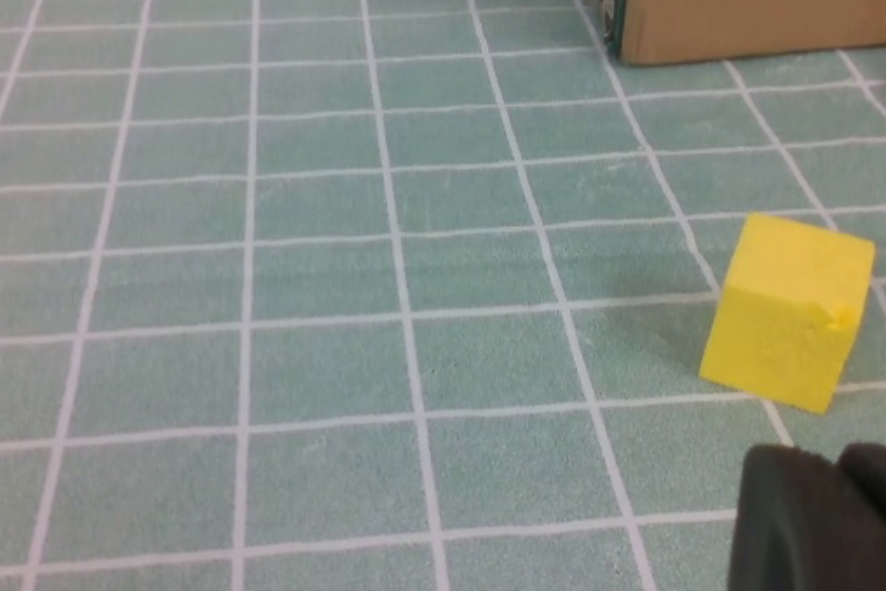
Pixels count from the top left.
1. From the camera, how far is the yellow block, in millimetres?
278
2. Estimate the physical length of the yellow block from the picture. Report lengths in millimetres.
49
